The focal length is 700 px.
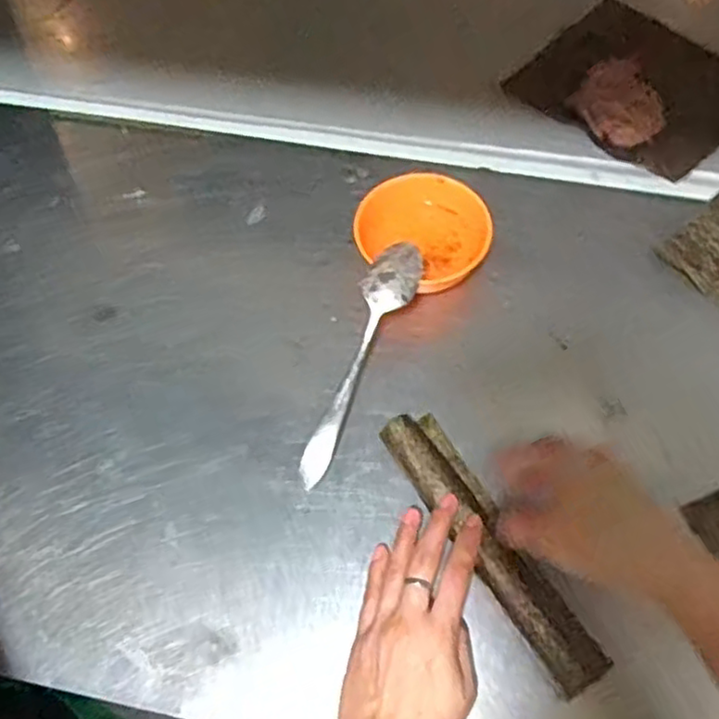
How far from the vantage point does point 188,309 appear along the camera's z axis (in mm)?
579

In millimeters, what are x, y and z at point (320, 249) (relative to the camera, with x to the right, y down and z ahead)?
(-34, -95, 608)

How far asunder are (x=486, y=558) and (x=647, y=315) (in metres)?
0.247

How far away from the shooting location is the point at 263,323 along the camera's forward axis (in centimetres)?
57.4

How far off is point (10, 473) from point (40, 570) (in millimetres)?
76

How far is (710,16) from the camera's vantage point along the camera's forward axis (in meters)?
0.701

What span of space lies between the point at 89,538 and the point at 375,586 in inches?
7.96

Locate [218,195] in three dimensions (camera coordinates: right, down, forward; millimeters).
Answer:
(-128, -149, 637)

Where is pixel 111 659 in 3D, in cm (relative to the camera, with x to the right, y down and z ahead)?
(-15.9, 19.2, 45.2)

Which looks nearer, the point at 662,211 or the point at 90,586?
the point at 90,586

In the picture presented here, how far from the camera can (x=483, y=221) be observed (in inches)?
22.79

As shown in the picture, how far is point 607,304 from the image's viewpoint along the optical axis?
571mm

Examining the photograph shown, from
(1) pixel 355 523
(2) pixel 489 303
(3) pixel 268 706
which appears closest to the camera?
(3) pixel 268 706

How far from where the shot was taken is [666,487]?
1.639 ft

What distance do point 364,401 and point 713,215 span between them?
34.7 centimetres

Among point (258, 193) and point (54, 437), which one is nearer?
point (54, 437)

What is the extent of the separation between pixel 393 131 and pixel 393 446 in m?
0.340

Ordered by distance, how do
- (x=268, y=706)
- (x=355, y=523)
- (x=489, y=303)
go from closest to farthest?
(x=268, y=706) → (x=355, y=523) → (x=489, y=303)

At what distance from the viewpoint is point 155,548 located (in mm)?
489

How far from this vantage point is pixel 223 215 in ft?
2.060

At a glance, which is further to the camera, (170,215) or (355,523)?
(170,215)

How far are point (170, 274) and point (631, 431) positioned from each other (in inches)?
15.26

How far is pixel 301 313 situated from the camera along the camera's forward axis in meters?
0.578
